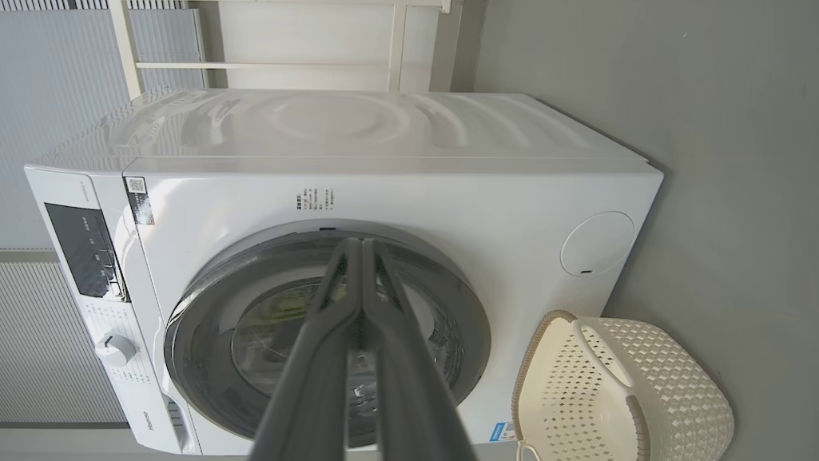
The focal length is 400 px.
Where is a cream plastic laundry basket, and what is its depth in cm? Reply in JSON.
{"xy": [582, 411], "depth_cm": 59.5}
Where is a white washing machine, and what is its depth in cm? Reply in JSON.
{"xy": [206, 196], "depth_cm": 45.4}
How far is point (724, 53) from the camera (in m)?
0.426
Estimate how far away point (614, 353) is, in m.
0.416
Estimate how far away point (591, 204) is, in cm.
50.3
